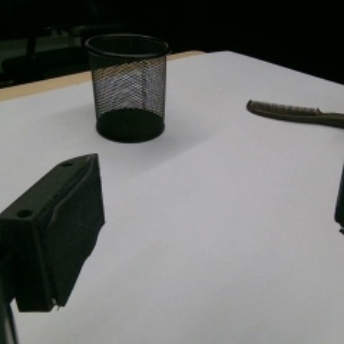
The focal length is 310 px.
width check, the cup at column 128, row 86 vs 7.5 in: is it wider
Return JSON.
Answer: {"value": false}
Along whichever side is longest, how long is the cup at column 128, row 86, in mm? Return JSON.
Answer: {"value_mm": 129}
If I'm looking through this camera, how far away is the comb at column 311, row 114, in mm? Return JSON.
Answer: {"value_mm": 441}
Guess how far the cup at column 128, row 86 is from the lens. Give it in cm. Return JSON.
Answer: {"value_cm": 31.9}
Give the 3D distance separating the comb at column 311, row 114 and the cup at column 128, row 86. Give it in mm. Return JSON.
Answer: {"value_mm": 262}
